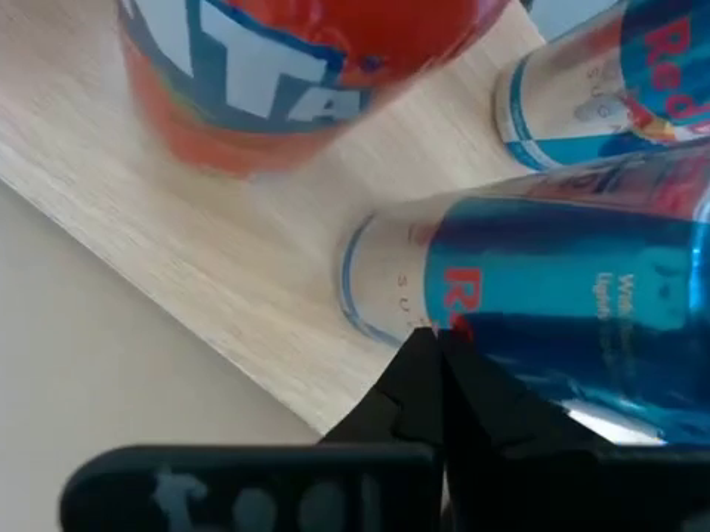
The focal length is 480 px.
I'd like the distance from the camera to pixel (330, 83). Report lengths in millimetres.
Answer:
Approx. 73mm.
Is pixel (65, 195) or pixel (697, 228) the nearer one?
Answer:
Pixel (697, 228).
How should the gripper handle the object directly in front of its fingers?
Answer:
Grip its sides gently to avoid denting.
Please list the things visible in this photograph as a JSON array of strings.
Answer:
["red drink container with white lettering", "blue and silver Red Bull can", "blue and silver Red Bull can", "pale wooden surface", "black gripper"]
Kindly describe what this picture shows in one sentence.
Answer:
A black gripper reaches towards two blue and silver Red Bull cans that rest on a pale wooden surface near a red drink container with white lettering.
Compare the slim blue can @ (607, 296) with the board @ (207, 253): which one is closer to the camera?
Answer:
The slim blue can.
